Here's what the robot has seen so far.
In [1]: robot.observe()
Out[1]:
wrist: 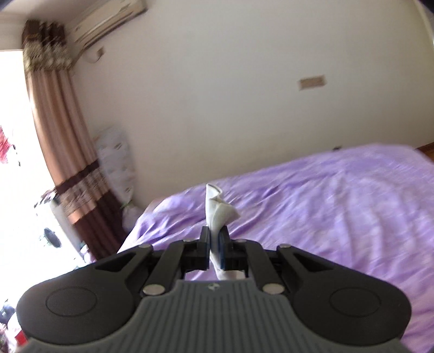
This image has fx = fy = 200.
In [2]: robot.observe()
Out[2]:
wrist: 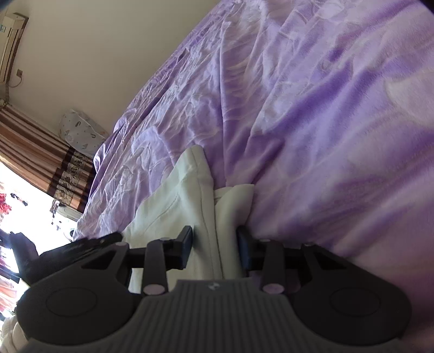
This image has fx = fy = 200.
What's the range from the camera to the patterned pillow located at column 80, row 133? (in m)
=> Around 1.68 m.
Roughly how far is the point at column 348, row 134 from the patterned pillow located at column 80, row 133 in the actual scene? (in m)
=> Around 2.17 m.
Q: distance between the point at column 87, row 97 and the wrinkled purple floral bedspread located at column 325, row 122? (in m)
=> Around 2.12 m.
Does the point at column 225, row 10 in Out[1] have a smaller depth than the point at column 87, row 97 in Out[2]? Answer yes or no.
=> Yes.
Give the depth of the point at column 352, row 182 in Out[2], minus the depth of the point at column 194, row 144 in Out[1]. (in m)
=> -1.77 m.
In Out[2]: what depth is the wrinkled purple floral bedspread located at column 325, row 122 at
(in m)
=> Around 0.11 m.
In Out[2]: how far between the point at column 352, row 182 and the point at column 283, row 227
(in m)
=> Around 0.05 m.
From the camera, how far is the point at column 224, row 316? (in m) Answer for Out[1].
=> Around 0.05 m.
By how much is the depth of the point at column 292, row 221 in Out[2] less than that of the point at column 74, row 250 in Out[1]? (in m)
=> 1.56 m.
